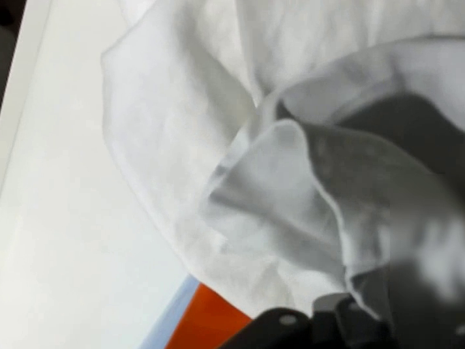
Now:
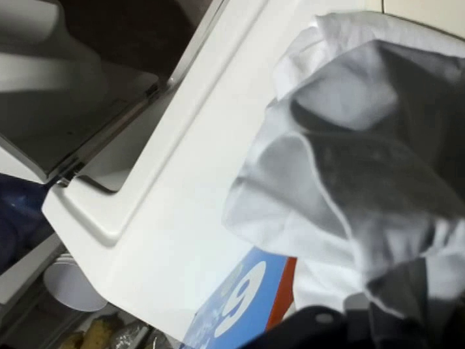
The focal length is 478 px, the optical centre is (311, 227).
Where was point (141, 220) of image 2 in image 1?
out of view
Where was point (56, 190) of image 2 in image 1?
out of view
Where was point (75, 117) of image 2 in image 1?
out of view
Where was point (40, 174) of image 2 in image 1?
out of view
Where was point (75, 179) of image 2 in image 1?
out of view
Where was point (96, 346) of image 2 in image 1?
out of view
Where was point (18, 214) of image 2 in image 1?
out of view
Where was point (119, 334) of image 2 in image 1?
out of view
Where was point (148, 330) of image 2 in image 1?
out of view
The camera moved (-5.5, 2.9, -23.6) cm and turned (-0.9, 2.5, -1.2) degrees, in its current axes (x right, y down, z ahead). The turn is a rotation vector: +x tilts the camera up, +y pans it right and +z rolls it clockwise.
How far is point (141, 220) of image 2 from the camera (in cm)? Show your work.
Match in image 1: out of view, so can't triangulate
Estimated depth ≈ 61.6 cm
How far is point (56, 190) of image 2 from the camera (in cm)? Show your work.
Match in image 1: out of view, so can't triangulate
Estimated depth ≈ 70.2 cm
